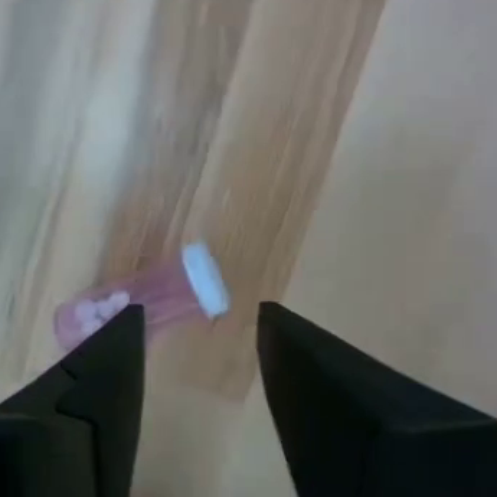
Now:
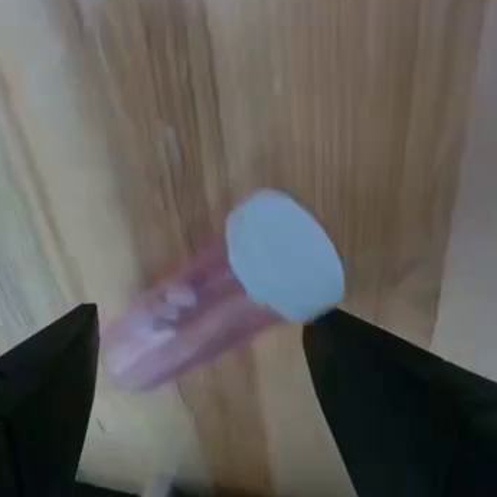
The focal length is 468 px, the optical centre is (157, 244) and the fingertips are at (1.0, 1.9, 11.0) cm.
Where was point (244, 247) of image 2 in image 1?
[194, 269]
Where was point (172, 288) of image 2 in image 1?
[117, 290]
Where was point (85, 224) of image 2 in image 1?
[78, 232]
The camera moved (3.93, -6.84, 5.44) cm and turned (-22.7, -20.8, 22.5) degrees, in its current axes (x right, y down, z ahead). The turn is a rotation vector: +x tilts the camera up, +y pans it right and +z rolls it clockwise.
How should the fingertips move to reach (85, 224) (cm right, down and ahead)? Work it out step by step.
In image 1: (78, 232)
Lens distortion: small
Without the rotation = (78, 232) rotated by (22.7, 20.8, -22.5) degrees = (210, 37)
Parallax in y = 37 - 224 = -187 px
Pixels from centre = 37 - 244 = -207 px
Depth = (focal length × move down - pixels from centre × move ahead) / parallax = (468 × (-6.84) - (-207) × 5.44) / (-187) = (-3201.12 - (-1126.08)) / (-187) = -2075.04 / (-187) = 11.1 cm
Right of the camera = (x - centre x) × depth / focal length = (85 - 157) × 11.1 / 468 = -1.7 cm
Down from the camera = (y - centre y) × depth / focal length = (224 - 244) × 11.1 / 468 = -0.5 cm
From the fingertips = (right, down, depth) - fingertips = (-1.7, -0.5, 11.1) - (1.0, 1.9, 11.0) = (-2.7, -2.4, 0.1) cm
If I closed now, would that point be between the fingertips? no
